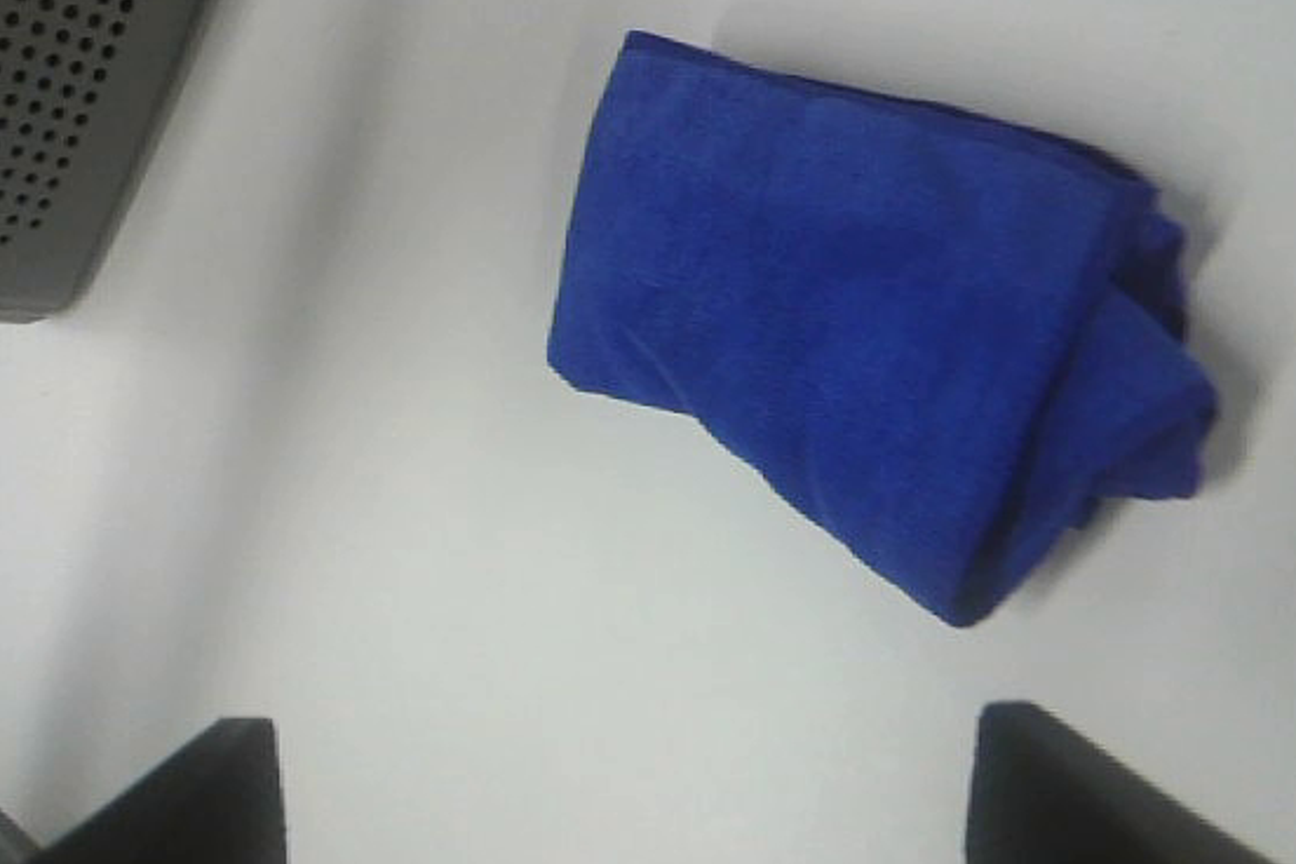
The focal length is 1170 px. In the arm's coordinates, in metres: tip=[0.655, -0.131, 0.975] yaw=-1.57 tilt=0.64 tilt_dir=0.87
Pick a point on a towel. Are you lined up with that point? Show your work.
Towel: at (879, 322)
Going straight down, the gripper lands at: (1003, 632)
Offset right in the picture ≈ -0.022 m
Offset up in the picture ≈ 0.078 m
Picture right, in the arm's axes = (cos(yaw), sin(yaw)) = (cos(-1.57), sin(-1.57)) = (0.001, -1.000)
Picture up, in the arm's axes = (-sin(yaw), cos(yaw)) = (1.000, 0.001)
Move = offset right × picture right + offset up × picture up = -0.022 × (0.001, -1.000) + 0.078 × (1.000, 0.001) = (0.078, 0.022) m
Target = tip + move = (0.655, -0.131) + (0.078, 0.022) = (0.733, -0.109) m
Length of the move = √(0.078² + 0.022²) = 0.081 m
Lined up (within 0.02 m)? 0.081 ≥ 0.02, so no
